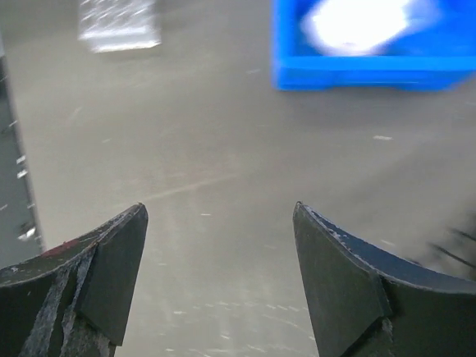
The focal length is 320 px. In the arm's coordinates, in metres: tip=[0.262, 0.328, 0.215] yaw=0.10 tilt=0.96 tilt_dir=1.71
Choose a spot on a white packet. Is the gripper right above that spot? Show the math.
White packet: pixel (361, 14)
Where the gripper would land: (231, 202)
Gap right in the image: about 0.121 m
Gap up in the image: about 0.175 m
Image right, in the arm's axes = (cos(yaw), sin(yaw)) = (cos(0.10), sin(0.10)) = (0.995, 0.100)
Image up, in the arm's axes = (-sin(yaw), cos(yaw)) = (-0.100, 0.995)
Move = gap right * image right + gap up * image up = 0.121 * (0.995, 0.100) + 0.175 * (-0.100, 0.995) = (0.103, 0.186) m
Target = tip + move = (0.262, 0.328) + (0.103, 0.186) = (0.365, 0.514) m
Distance to move = sqrt(0.103^2 + 0.186^2) = 0.213 m
Lined up (within 0.02 m)? 0.213 >= 0.02, so no
